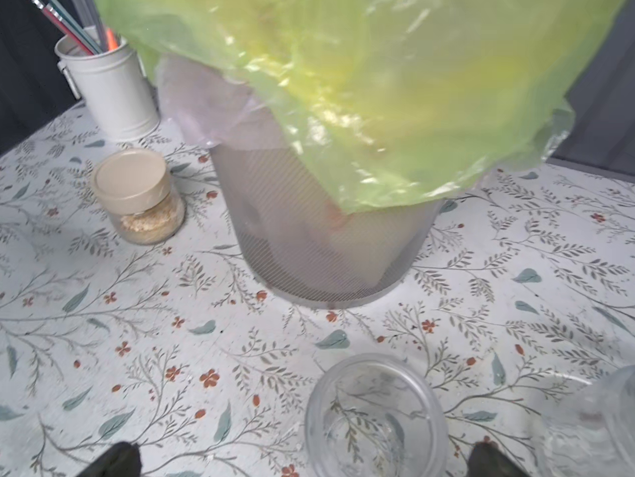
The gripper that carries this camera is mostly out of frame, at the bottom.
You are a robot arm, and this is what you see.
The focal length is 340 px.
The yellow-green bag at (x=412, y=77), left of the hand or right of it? right
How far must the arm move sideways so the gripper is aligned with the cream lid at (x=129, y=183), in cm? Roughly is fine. 19 cm left
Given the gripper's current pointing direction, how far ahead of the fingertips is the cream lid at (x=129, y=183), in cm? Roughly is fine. 29 cm
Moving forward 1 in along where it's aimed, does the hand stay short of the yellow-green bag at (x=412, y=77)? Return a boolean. true
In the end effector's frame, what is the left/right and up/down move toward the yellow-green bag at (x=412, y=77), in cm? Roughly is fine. 4 cm right / 9 cm up
